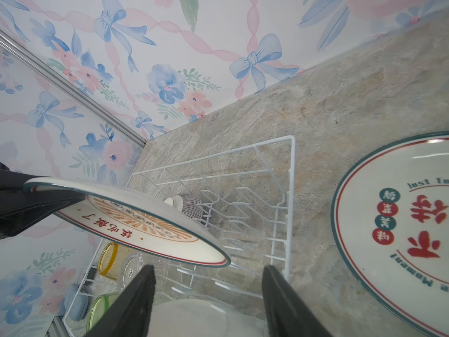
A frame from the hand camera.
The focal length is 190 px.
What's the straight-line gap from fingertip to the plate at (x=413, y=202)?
around 26.7 cm

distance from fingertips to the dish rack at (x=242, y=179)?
around 33.4 cm

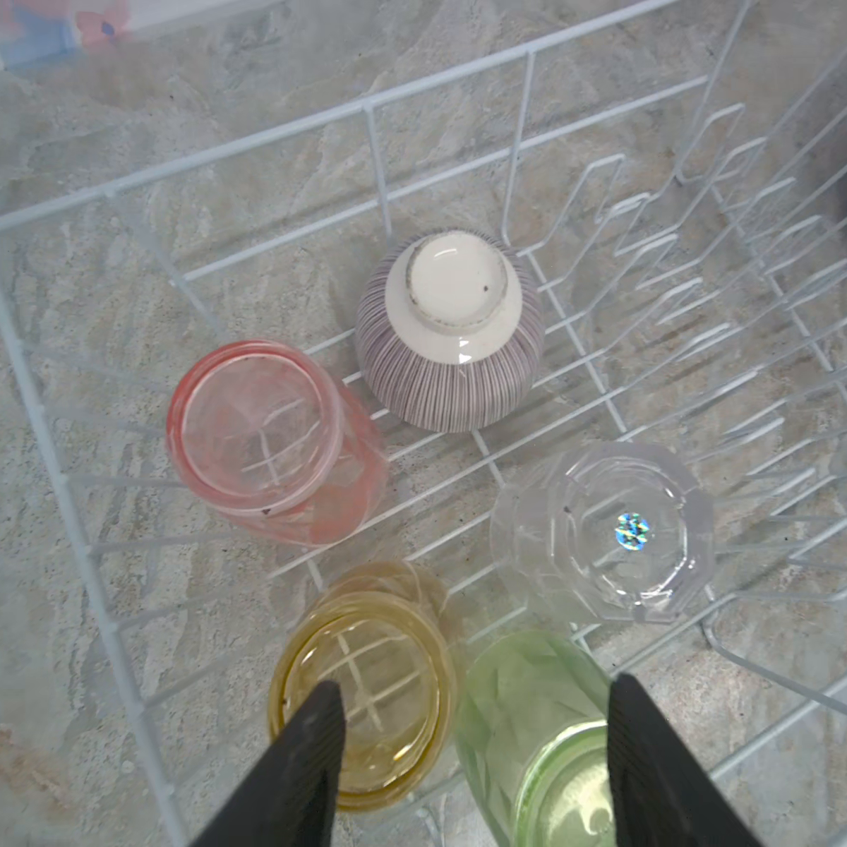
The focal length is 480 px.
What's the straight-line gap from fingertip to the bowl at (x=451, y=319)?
around 16.5 cm

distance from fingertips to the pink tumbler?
around 12.0 cm

